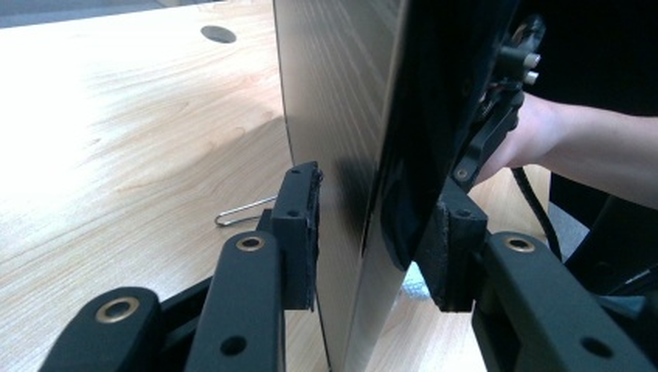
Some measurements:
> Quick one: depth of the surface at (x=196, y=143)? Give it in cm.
about 32.4cm
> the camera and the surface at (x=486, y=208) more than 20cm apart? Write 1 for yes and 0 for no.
1
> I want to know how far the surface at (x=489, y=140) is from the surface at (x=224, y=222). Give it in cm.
about 20.4cm
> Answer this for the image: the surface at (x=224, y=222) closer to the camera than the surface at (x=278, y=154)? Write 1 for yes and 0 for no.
1
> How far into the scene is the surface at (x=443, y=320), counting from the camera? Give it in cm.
about 28.0cm
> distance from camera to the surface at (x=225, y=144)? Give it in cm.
about 33.6cm
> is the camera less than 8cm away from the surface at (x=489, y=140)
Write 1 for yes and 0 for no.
0
